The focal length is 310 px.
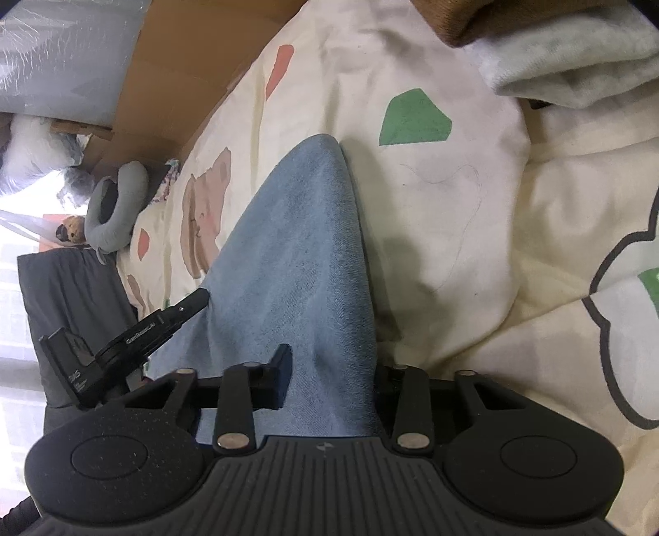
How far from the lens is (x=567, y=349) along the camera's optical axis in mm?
85

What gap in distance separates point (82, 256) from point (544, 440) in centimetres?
107.2

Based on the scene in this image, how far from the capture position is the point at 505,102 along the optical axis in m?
0.104

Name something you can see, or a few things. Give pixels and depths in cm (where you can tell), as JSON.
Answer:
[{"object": "blue garment", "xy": [305, 248]}, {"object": "grey neck pillow", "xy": [115, 206], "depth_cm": 66.3}]

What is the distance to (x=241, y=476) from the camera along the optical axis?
0.046 m

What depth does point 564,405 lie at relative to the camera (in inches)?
3.22

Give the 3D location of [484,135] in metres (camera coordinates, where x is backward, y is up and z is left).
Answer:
(-0.117, 0.068, -0.074)

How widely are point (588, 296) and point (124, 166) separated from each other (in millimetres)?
960

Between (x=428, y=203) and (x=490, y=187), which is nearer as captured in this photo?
(x=490, y=187)

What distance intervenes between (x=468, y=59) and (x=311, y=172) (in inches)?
4.56

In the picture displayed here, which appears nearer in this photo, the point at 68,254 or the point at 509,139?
the point at 509,139

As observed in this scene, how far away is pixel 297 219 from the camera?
18.1 cm

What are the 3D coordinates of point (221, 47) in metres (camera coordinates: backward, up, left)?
(-0.379, 0.389, 0.174)

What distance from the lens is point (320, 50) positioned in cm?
23.5

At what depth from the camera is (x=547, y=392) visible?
88 mm

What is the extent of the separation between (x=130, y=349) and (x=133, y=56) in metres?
0.532

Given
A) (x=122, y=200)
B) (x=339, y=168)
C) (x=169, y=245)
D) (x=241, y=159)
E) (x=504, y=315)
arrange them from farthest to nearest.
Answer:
(x=122, y=200)
(x=169, y=245)
(x=241, y=159)
(x=339, y=168)
(x=504, y=315)

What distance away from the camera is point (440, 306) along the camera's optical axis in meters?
0.129
